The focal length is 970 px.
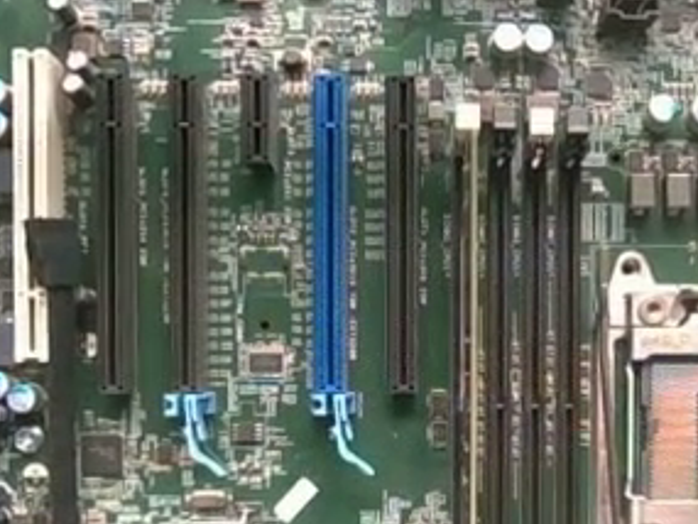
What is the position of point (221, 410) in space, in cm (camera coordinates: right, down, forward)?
(-3.7, 4.4, 28.7)

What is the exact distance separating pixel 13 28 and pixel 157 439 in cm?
12.7

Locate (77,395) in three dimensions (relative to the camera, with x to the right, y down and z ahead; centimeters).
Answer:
(-7.9, 4.0, 29.0)

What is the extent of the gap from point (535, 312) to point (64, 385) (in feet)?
0.448

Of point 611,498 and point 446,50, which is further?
point 446,50

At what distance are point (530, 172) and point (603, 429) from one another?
0.260 feet

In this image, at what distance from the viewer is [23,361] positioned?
0.910ft

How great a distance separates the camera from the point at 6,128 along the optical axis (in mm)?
292

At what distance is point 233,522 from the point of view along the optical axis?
0.279 m

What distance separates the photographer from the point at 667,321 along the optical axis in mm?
279

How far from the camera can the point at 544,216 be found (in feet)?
0.936

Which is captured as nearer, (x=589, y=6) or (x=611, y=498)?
(x=611, y=498)

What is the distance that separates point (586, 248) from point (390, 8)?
0.301 ft

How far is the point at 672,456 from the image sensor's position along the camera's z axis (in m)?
0.274

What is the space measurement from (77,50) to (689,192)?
18.2 centimetres

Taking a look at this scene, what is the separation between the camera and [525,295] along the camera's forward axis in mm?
284

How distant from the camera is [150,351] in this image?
0.951ft

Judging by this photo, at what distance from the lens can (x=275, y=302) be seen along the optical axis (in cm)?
29.0

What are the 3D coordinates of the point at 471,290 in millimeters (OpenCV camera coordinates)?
(34, 8, 267)

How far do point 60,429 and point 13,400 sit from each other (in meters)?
0.016
